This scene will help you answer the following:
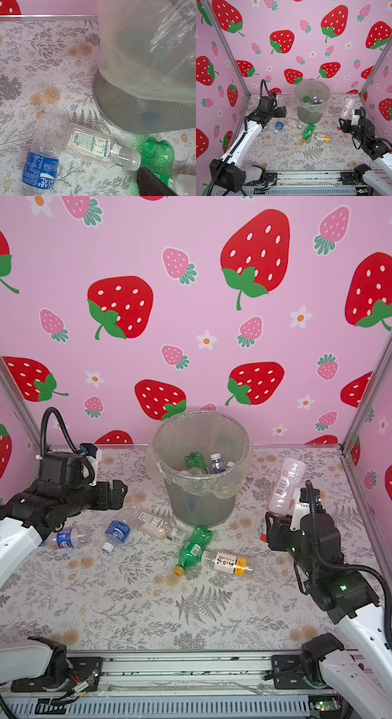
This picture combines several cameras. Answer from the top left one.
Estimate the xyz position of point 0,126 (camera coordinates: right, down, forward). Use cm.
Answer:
(-22.2, 6.0, 29.5)

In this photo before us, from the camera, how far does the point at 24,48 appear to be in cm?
37.2

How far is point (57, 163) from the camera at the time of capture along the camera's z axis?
0.270 m

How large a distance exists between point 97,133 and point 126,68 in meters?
0.175

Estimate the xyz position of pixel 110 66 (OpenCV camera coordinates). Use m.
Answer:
(0.014, -0.037, 0.187)

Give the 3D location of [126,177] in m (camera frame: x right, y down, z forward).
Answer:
(0.058, 0.167, 0.355)

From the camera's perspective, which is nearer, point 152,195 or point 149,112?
point 152,195

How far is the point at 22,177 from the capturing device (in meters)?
0.245

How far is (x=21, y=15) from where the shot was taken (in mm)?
422

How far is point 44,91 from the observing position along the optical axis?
353mm

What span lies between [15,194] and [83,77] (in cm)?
29.6

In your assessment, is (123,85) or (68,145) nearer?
(123,85)

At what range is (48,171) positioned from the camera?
24.9 cm

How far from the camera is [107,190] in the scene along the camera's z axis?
0.333 m

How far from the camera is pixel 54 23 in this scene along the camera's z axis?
1.422 ft

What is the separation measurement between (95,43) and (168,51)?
35.0 centimetres

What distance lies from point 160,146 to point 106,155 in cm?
13.0

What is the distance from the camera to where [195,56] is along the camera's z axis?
0.129 m

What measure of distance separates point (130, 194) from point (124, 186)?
18 mm

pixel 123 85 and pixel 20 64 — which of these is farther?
pixel 20 64

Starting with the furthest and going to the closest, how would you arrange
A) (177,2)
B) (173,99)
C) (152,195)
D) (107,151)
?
1. (107,151)
2. (173,99)
3. (177,2)
4. (152,195)

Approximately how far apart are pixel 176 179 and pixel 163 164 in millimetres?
50

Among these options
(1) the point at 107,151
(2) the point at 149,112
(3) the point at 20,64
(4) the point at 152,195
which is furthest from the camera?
(3) the point at 20,64
